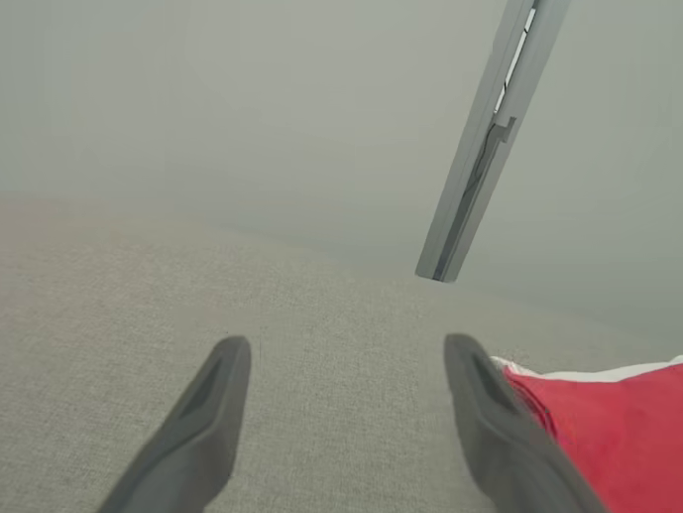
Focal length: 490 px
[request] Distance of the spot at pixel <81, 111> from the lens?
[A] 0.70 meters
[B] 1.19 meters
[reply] A
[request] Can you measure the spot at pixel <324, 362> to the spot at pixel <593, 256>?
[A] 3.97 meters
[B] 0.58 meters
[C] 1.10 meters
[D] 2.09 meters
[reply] B
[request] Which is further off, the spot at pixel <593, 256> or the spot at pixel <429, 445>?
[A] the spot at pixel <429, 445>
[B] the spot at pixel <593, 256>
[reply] B
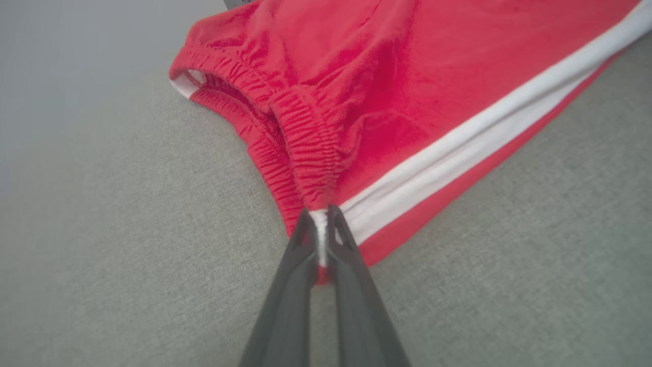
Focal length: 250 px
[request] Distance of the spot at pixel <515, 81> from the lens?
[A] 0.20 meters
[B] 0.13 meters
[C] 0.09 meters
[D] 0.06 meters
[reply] B
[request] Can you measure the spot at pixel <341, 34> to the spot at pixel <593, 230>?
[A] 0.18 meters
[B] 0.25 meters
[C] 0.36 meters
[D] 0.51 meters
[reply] A
